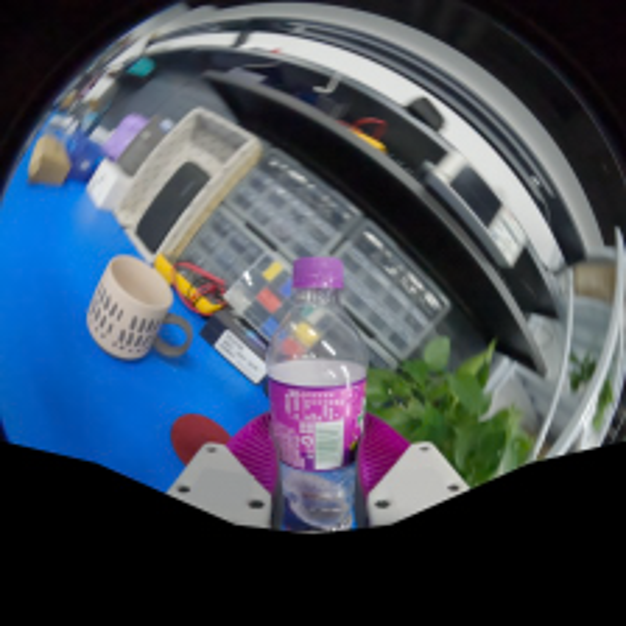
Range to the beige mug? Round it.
8 inches or so.
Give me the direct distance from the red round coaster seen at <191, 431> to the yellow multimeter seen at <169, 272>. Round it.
Estimated: 13 inches.
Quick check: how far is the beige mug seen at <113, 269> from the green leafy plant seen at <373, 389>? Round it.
I get 16 inches.
